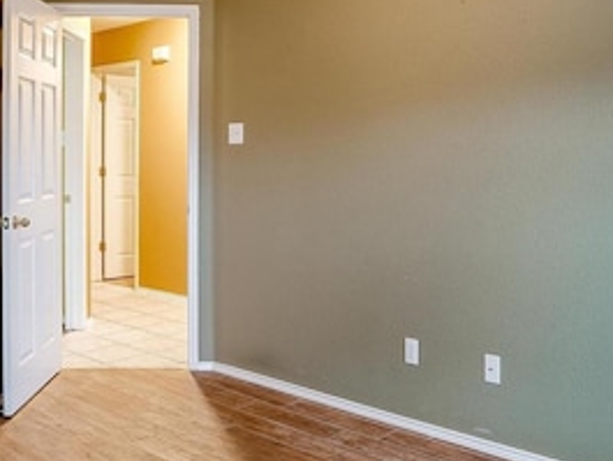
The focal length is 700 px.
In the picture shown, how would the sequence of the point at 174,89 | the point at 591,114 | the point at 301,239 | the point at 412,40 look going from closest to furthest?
the point at 591,114 < the point at 412,40 < the point at 301,239 < the point at 174,89

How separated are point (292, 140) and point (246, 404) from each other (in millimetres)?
1378

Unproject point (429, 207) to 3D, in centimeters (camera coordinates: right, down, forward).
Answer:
(56, -11, 315)

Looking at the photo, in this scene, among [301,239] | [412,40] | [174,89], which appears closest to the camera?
[412,40]

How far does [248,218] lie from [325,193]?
1.91 feet

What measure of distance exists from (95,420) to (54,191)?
1313mm

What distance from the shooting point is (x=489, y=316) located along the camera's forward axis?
118 inches

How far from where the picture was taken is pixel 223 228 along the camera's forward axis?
13.4ft

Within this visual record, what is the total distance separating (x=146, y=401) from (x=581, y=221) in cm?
231

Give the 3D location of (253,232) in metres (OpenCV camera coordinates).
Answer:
(-0.29, 0.00, 3.95)

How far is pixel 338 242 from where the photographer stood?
355 cm

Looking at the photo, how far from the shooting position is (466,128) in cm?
298

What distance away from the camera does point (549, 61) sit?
107 inches

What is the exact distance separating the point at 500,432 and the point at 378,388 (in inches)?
25.6

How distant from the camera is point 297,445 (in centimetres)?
315

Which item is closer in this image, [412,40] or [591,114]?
[591,114]

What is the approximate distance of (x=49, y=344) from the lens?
13.1 feet

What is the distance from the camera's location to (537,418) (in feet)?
9.45

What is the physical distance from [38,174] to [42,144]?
0.17 metres

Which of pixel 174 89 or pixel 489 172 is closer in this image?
pixel 489 172

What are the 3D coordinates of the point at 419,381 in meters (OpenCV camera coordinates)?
(0.53, 0.68, 3.27)

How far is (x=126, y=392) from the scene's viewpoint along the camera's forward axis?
3809 mm

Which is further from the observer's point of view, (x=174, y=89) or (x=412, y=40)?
(x=174, y=89)
